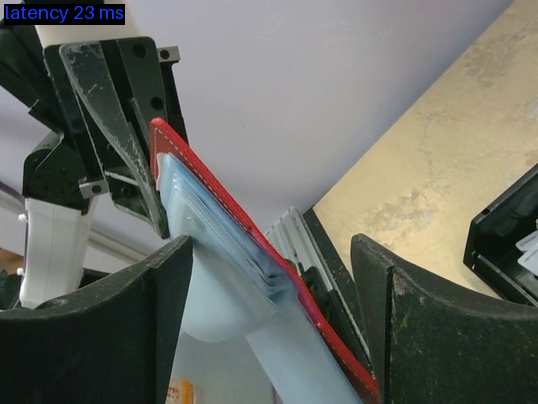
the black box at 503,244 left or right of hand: right
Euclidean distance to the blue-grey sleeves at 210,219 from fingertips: 3.4 cm
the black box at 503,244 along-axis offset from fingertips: 11.7 cm
